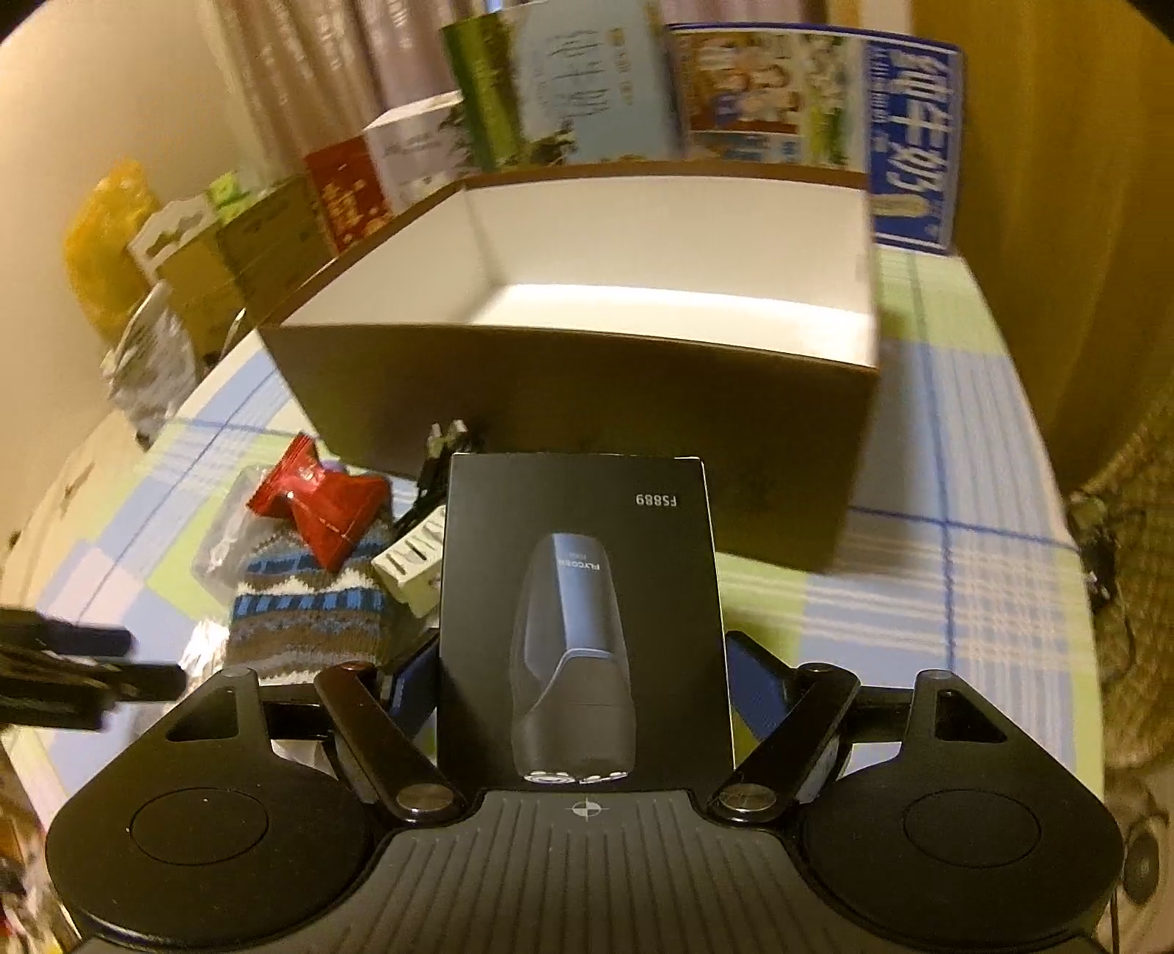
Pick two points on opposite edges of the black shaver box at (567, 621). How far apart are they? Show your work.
Real span ≈ 6.4 cm
Edges: (440, 619), (721, 624)
Span in the image = √((721 − 440)² + (624 − 619)²) = 281 px
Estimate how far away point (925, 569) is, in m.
0.237
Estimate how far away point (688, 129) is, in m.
0.450
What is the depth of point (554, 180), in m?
0.390
